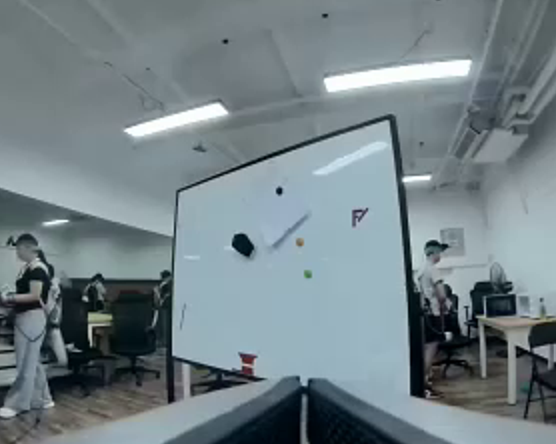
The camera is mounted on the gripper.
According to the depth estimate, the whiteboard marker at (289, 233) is 3.7 ft from the camera.
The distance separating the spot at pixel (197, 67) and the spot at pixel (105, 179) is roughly 7.2 ft.
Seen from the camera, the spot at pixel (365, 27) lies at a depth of 9.1 ft.
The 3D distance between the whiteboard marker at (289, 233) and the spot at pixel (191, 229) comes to 2.1 ft.
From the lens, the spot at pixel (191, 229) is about 5.1 ft away.
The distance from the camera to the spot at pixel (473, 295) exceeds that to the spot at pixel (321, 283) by 10.3 ft.
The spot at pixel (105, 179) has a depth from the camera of 14.0 ft.
